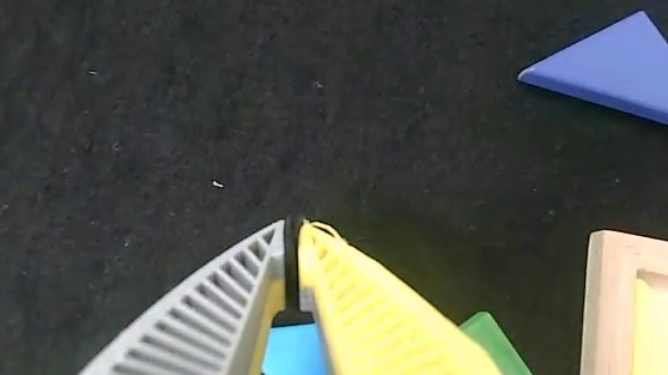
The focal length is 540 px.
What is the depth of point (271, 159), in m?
0.168
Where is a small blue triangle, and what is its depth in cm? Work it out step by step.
Pixel: (625, 70)
Endpoints: (617, 108), (645, 13)
Span in the image = √((645 - 617)² + (108 - 13)²) = 99 px
Real span ≈ 3.3 cm
Depth = focal length · real span / span in the image = 540 · 3.3 / 99 = 18.0 cm
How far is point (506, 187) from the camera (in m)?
0.168
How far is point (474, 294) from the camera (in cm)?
15.9
